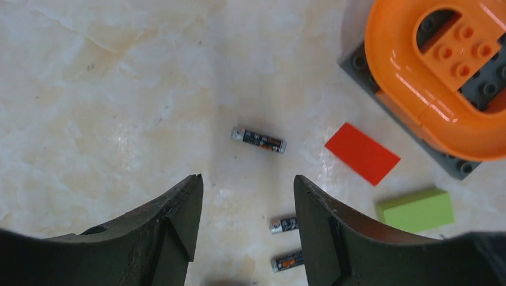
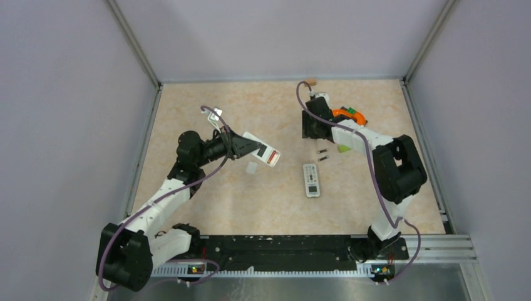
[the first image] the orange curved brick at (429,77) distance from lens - 16 cm.
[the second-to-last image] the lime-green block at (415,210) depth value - 19 cm.
